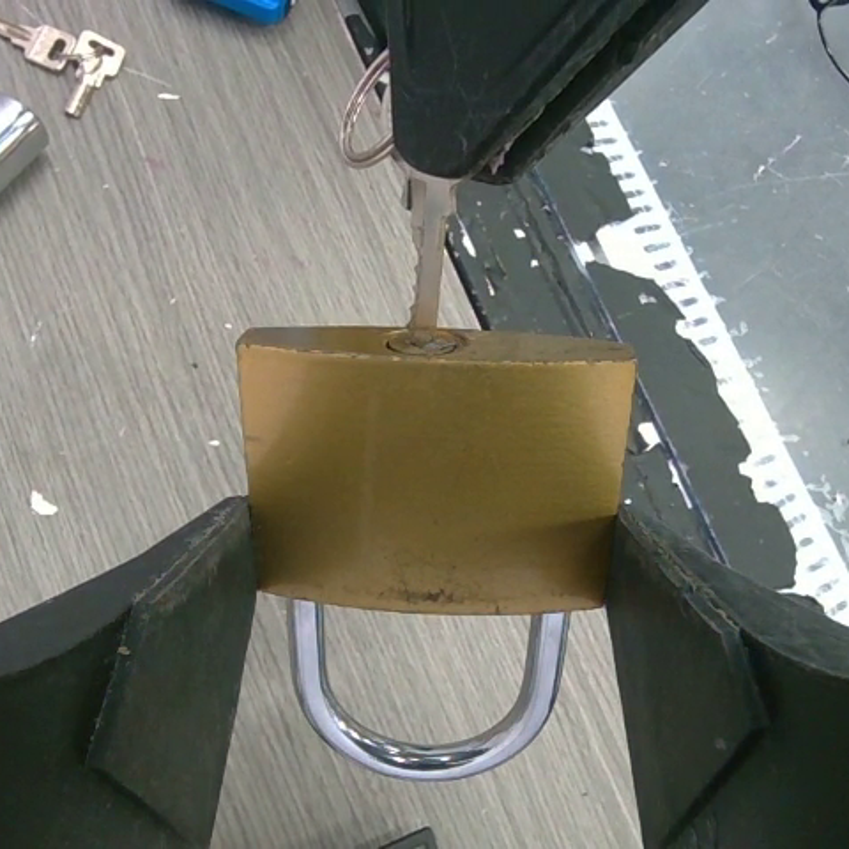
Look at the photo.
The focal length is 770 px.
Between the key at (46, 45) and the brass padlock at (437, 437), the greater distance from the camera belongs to the key.
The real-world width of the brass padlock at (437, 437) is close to 6 centimetres.
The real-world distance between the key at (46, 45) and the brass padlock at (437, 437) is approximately 30 centimetres.
